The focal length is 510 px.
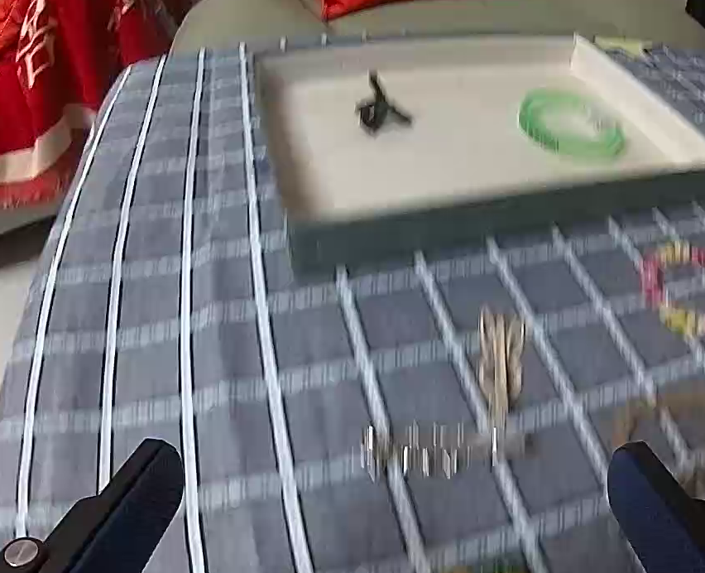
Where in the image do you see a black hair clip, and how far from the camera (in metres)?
[378,111], 0.315 metres

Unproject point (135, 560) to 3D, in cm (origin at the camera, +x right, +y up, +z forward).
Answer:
(-4.3, -5.1, 8.1)

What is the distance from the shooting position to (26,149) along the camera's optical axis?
0.758 m

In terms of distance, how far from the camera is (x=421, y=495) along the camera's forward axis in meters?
0.173

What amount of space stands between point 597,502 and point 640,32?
2.898 feet

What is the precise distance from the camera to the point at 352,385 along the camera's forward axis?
0.206 metres

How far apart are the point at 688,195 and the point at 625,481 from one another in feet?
0.848

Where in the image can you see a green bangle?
[568, 127]

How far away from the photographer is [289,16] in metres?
0.706

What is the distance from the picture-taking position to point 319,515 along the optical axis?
170 mm

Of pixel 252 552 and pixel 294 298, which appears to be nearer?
pixel 252 552

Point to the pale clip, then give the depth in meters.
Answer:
(501, 353), 0.212 meters

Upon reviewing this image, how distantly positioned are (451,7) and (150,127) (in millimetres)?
630

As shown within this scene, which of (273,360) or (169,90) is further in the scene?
(169,90)

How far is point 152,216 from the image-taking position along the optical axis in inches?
11.04

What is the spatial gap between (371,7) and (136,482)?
88.3cm

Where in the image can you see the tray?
(651, 108)

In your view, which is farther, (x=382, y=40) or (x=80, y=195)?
(x=382, y=40)

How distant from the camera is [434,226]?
0.783ft

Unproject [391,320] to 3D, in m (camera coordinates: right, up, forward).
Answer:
(0.018, -0.015, 0.228)

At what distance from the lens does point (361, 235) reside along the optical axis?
0.231 meters
